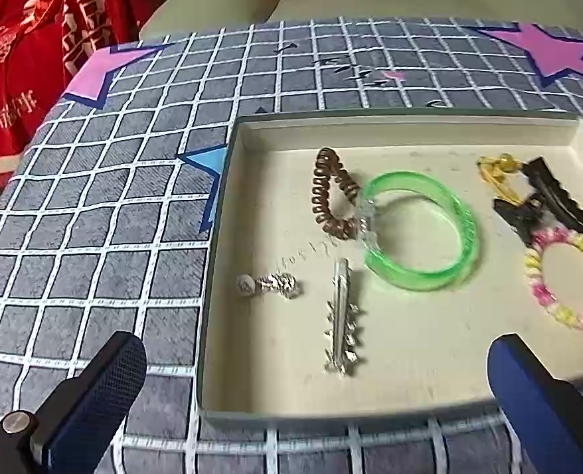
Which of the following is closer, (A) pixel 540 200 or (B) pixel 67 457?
(B) pixel 67 457

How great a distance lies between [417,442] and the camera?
0.17 meters

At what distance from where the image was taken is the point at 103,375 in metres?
0.09

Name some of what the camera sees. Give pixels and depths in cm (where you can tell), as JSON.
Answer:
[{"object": "green bangle", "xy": [421, 232]}, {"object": "silver hair clip", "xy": [342, 317], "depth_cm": 20.8}, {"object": "small silver charm", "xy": [270, 285], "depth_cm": 23.1}, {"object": "brown coil tie", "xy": [320, 191]}, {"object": "pink-yellow bead bracelet", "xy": [569, 278]}]

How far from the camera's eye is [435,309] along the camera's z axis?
21.3cm

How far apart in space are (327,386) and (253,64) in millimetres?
341

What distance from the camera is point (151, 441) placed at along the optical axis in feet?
0.59

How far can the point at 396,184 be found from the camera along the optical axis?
0.812 feet

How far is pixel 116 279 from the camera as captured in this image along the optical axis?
247 millimetres

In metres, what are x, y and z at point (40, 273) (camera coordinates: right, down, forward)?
(-0.180, 0.028, 0.254)

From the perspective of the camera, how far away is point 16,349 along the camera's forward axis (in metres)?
0.21

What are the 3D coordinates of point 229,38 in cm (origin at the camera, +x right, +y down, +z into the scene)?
(-8.1, -24.9, 47.0)

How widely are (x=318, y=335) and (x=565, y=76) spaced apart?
42.6 cm

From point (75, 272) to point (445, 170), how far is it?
0.27 metres

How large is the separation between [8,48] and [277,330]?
1.14 metres

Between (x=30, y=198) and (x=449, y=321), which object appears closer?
(x=449, y=321)

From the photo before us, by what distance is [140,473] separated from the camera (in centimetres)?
17.0

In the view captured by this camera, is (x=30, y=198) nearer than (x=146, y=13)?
Yes
